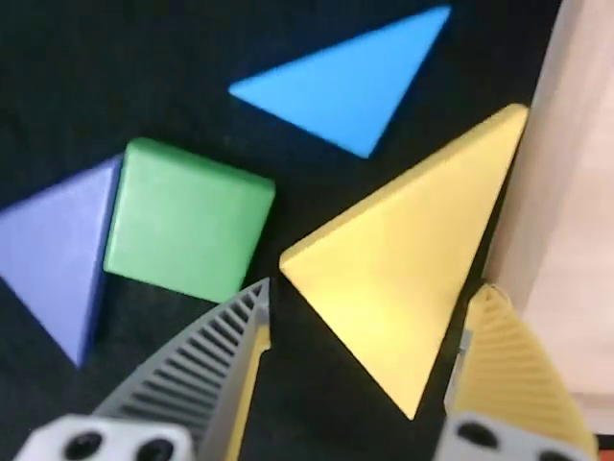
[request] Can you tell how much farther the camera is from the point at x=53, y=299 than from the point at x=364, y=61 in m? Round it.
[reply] 0.03 meters.
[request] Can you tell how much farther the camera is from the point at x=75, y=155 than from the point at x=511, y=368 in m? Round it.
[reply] 0.02 meters.
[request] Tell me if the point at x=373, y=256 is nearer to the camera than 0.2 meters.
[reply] Yes.
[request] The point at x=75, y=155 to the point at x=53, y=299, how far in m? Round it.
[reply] 0.04 meters.
